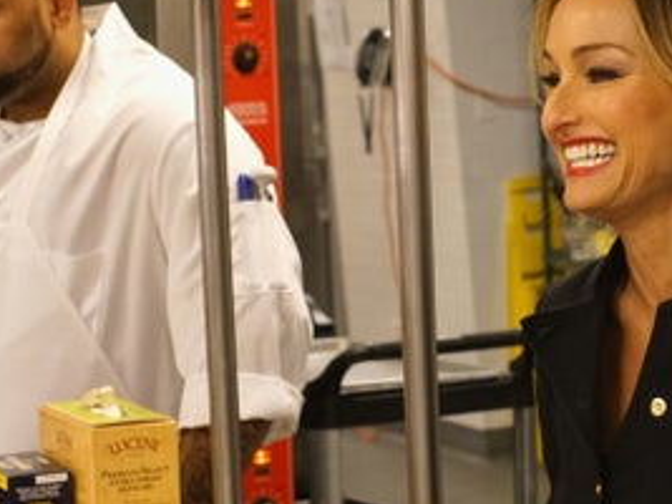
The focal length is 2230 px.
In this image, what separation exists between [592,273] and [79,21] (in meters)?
1.60

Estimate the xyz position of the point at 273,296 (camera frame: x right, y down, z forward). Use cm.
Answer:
(-10, 7, 349)

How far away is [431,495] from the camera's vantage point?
2.25 metres

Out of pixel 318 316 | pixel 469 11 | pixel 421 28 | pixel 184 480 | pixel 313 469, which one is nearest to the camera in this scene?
pixel 421 28

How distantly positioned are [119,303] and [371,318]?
6.28 metres

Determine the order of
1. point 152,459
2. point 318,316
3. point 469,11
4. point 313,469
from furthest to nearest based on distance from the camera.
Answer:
point 469,11 > point 318,316 > point 313,469 > point 152,459

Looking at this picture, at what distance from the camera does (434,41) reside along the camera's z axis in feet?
31.0

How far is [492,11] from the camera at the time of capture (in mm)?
9335

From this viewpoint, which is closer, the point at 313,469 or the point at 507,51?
the point at 313,469

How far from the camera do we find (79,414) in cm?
267

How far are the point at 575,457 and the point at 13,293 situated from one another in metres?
1.55

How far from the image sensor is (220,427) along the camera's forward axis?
2534mm

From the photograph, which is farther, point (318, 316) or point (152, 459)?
point (318, 316)

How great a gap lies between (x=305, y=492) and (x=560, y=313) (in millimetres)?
2711

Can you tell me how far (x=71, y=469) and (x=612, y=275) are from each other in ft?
2.32

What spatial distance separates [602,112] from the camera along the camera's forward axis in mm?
2250

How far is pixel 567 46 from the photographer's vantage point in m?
2.31

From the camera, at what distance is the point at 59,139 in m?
3.73

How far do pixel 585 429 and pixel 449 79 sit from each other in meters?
6.99

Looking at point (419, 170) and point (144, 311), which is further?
point (144, 311)

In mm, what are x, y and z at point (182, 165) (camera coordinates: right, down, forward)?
(-253, -144, 3728)

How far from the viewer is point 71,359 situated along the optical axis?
12.0ft

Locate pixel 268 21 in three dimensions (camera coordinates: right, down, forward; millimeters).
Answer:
(-136, -464, 4510)
